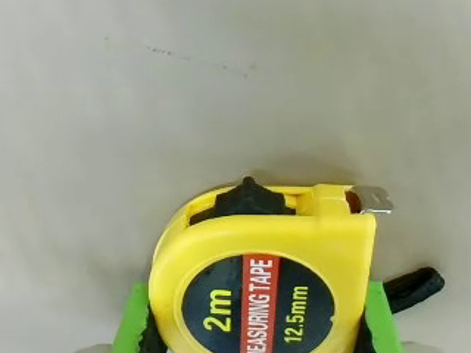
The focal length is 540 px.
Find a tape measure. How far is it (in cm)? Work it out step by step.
Location: (259, 274)
Opposite edges: (151, 273), (365, 289)
Size in the image = √((365 - 151)² + (289 - 273)²) = 215 px
Real size ≈ 5.0 cm
Distance from the camera = focal length × real size / size in the image = 540 × 5.0 / 215 = 12.6 cm
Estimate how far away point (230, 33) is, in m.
0.12
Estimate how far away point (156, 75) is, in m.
0.13
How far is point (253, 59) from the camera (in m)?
0.12
